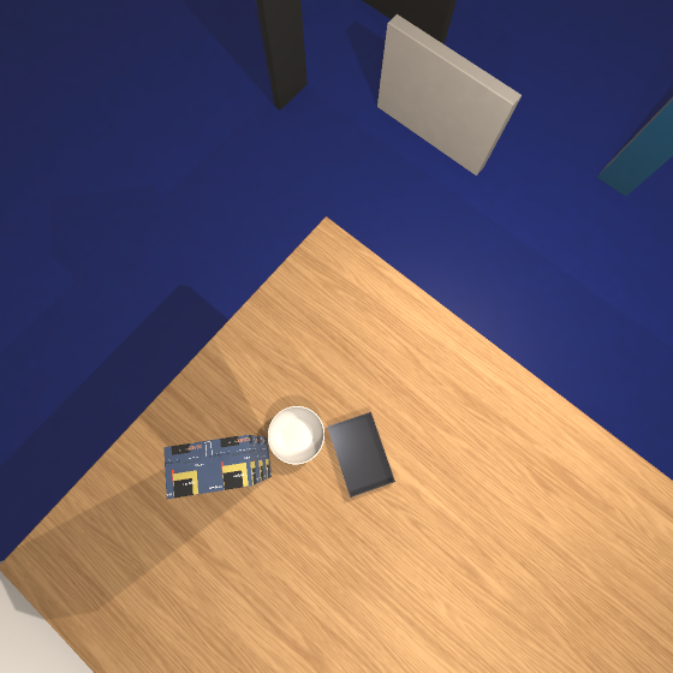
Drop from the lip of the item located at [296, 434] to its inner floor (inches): 1.1
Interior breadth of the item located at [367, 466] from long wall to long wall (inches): 3.8
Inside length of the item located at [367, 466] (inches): 5.9
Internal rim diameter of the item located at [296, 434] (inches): 4.7
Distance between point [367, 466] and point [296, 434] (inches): 6.7
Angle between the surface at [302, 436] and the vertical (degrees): 90
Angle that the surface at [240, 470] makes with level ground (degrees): 0
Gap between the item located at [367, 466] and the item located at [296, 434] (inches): 0.5
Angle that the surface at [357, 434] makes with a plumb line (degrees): 90
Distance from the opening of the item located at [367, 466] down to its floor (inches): 0.5
